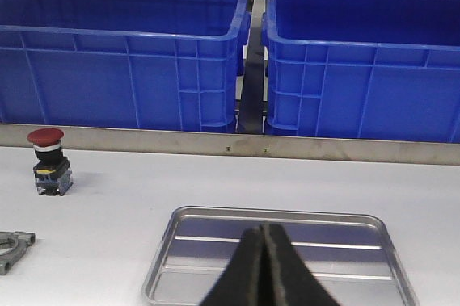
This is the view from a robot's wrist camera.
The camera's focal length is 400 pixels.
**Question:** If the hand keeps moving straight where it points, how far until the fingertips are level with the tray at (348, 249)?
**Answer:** 253 mm

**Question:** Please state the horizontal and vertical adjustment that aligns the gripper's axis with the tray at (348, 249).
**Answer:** right: 90 mm, down: 173 mm

